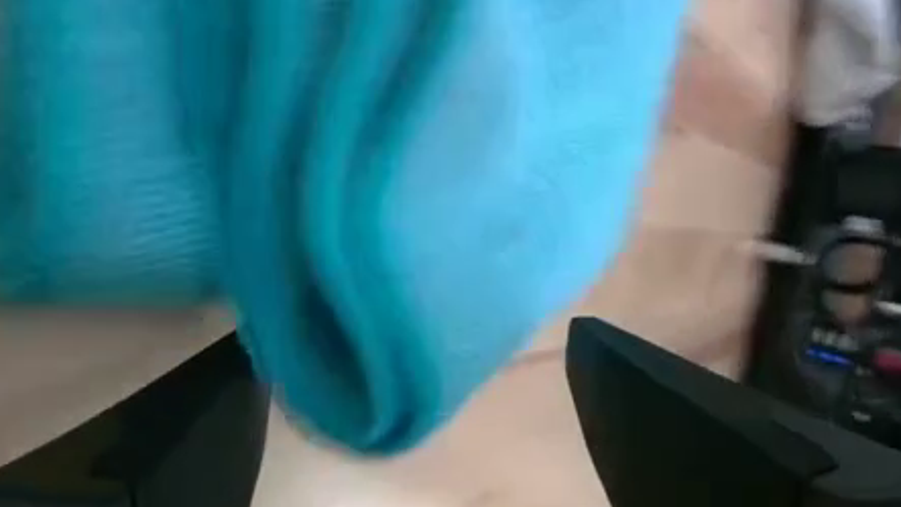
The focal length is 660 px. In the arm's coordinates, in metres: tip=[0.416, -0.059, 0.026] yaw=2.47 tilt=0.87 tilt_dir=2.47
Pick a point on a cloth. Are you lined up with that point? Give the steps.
Cloth: pixel (371, 167)
Spot straight below the gripper: (293, 301)
Gap right in the image ≈ -0.016 m, ignoring height (the point only appears right of the landing spot because of the viewpoint)
Gap up in the image ≈ 0.035 m
Image right, in the arm's axes = (cos(yaw), sin(yaw)) = (cos(2.47), sin(2.47)) = (-0.783, 0.622)
Image up, in the arm's axes = (-sin(yaw), cos(yaw)) = (-0.622, -0.783)
Move = gap right × image right + gap up × image up = -0.016 × (-0.783, 0.622) + 0.035 × (-0.622, -0.783) = (-0.009, -0.037) m
Goal = tip + move = (0.416, -0.059) + (-0.009, -0.037) = (0.407, -0.096) m
Distance to move = √((-0.009)² + (-0.037)²) = 0.038 m
Lined up (within 0.02 m)? 0.038 ≥ 0.02, so no
